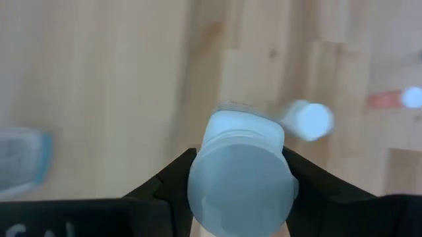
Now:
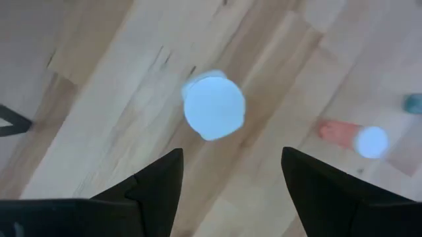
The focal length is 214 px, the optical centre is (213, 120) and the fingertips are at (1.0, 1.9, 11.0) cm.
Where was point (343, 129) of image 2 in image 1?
[388, 95]
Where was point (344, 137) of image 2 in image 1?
[393, 100]
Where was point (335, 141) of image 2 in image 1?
[388, 105]
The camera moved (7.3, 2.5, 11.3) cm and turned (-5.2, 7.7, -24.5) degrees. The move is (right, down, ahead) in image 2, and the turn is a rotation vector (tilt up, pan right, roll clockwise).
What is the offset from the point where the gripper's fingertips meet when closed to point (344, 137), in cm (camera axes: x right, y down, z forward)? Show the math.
Match in image 1: (393, 100)
Lens distortion: small, but there's too little parallax to triangulate reliably
Depth by eye ≈ 18.8 cm
Right of the camera ≈ 11.7 cm
Down from the camera ≈ 1.5 cm
Offset = (right, down, depth) − fingertips = (11.7, 1.5, 18.8) − (1.0, 1.9, 11.0) = (10.7, -0.4, 7.8) cm
If I closed now, would that point be between the fingertips? no
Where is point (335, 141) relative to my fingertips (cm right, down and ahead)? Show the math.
Match in image 1: (388, 105)
Lens distortion: small
Without the rotation = (388, 105) rotated by (5.2, -7.7, 24.5) degrees = (340, 150)
Parallax in y = 150 − 141 = 9 px, too small to triangulate
Depth by eye ≈ 20.7 cm
Right of the camera ≈ 12.0 cm
Down from the camera ≈ 2.1 cm
Offset = (right, down, depth) − fingertips = (12.0, 2.1, 20.7) − (1.0, 1.9, 11.0) = (11.0, 0.2, 9.7) cm
If I closed now, would that point be between the fingertips? no
